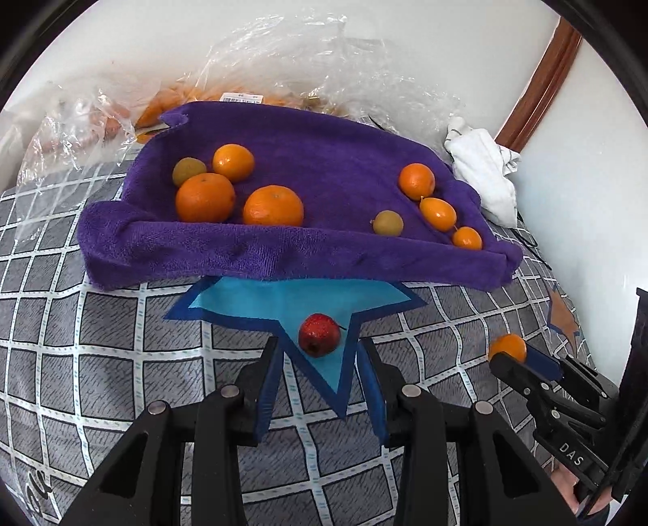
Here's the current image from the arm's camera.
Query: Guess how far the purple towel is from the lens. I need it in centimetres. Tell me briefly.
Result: 14.1 cm or so.
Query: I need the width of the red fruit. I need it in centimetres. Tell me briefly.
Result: Roughly 2.2 cm.
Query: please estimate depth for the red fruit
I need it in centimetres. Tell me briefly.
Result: Roughly 12.7 cm from the viewpoint.
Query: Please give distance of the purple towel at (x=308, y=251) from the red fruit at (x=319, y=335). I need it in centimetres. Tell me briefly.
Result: Roughly 4.8 cm.
